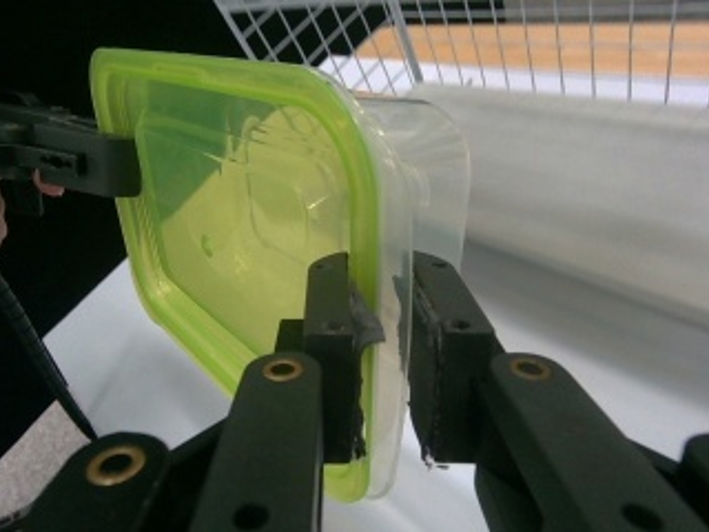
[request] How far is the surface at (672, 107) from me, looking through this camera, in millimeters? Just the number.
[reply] 350
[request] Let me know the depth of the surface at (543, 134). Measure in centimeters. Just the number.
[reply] 38.7
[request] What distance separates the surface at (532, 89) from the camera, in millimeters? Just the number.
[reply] 427
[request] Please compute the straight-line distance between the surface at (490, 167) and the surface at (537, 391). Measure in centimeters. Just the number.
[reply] 34.9
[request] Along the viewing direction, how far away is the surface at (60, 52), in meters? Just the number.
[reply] 0.976
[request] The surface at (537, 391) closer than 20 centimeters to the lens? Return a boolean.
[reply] True
